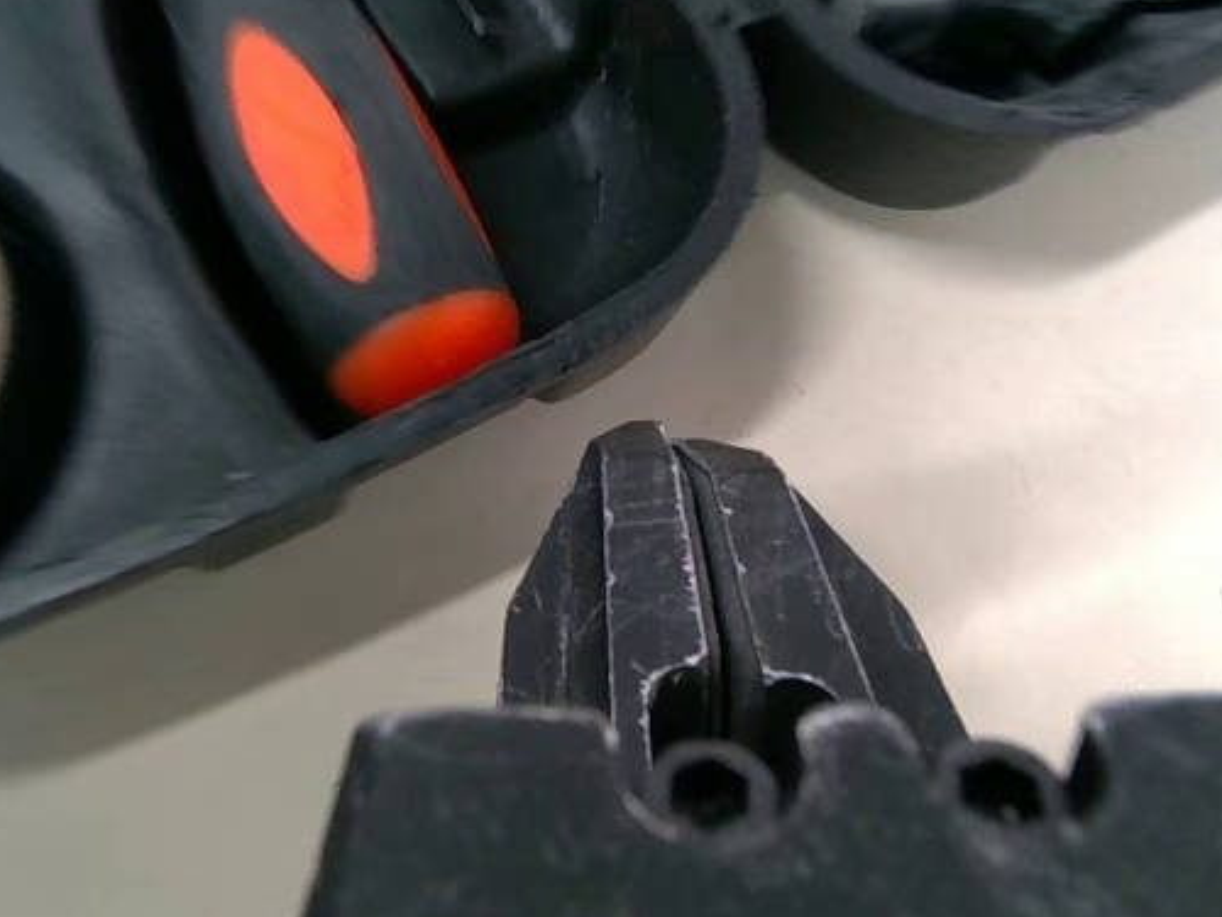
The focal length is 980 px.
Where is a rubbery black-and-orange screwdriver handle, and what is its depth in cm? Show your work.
Location: (345, 199)
Edge pixels: (205, 150), (387, 56)
Size in the image = √((387 − 205)² + (150 − 56)²) = 205 px
Physical size ≈ 2.4 cm
Depth = focal length × physical size ÷ size in the image = 980 × 2.4 ÷ 205 = 11.5 cm
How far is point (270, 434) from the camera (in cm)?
9.9
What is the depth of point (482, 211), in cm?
13.1
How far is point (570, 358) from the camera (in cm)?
10.3
